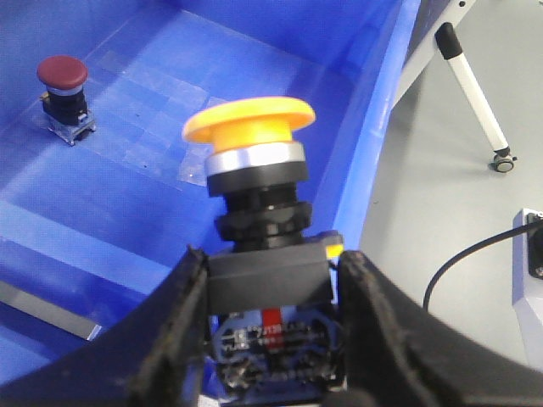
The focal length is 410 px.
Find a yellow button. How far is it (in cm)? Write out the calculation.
Pixel: (248, 122)
Edge pixels: (183, 133), (314, 112)
Span in the image = √((314 - 183)² + (133 - 112)²) = 133 px
Real span ≈ 3.7 cm
Distance = focal length · real span / span in the image = 410 · 3.7 / 133 = 11.4 cm
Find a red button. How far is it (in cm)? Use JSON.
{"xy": [63, 72], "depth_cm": 34.8}
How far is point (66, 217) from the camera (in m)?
0.356
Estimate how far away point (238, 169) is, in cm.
11.0
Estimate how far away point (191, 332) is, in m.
0.091
